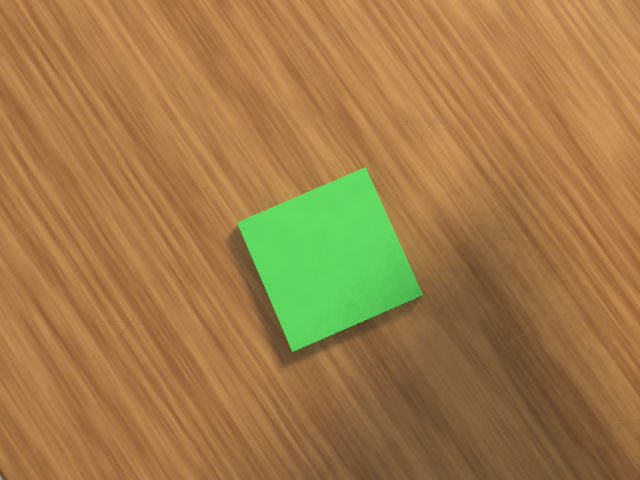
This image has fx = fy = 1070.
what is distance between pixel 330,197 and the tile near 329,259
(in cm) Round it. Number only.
3
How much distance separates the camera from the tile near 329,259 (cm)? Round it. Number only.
46
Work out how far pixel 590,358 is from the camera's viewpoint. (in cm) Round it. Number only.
46
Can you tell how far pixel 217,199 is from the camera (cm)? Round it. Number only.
47
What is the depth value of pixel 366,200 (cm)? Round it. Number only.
47
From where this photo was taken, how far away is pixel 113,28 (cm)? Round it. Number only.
49
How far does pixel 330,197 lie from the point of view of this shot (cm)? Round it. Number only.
47
